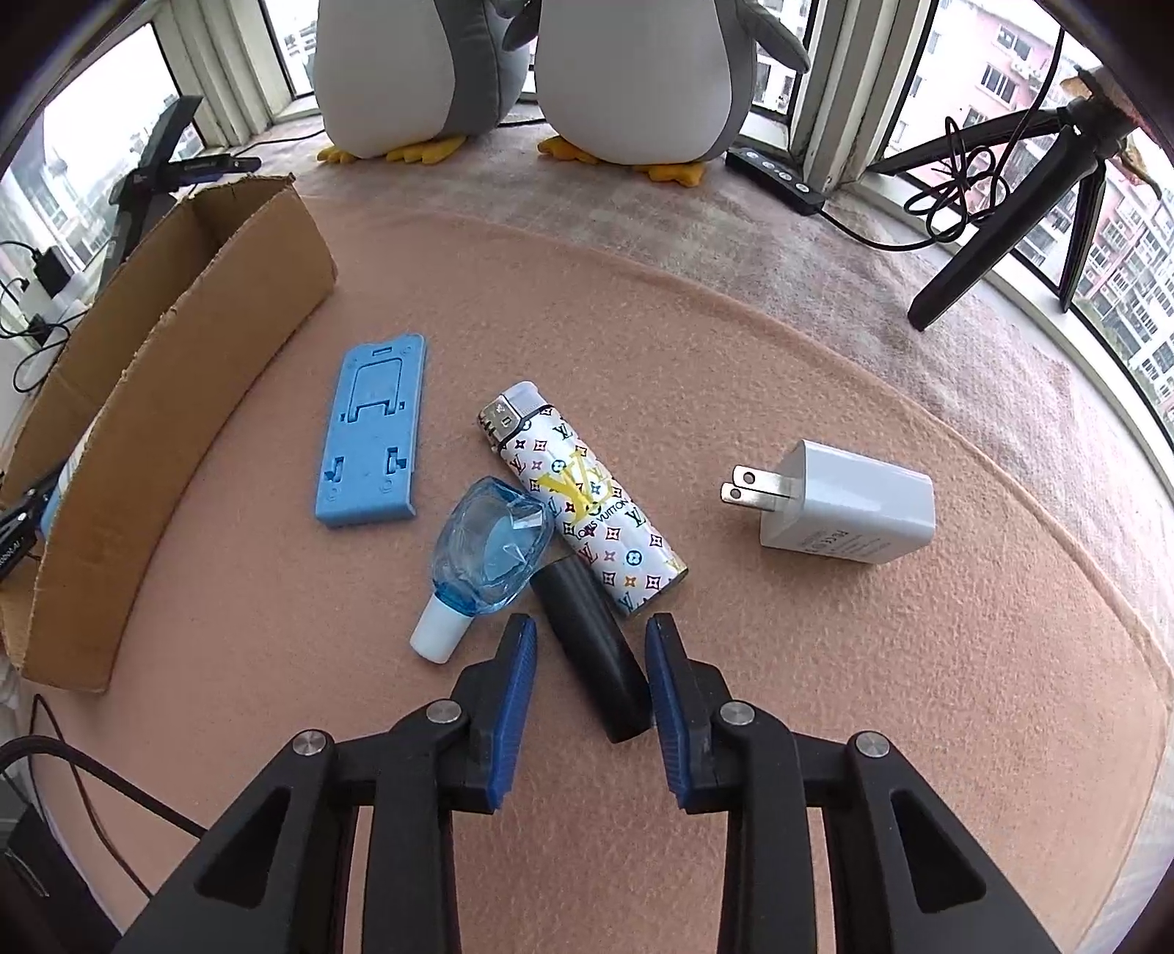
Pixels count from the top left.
- If you scanned the image starting at its left edge, which would you reach last, the black cylinder @ x=580, y=617 or the white plug?
= the white plug
- Is the patterned tube's pixel column index in the image higher than the white plug's?
= no
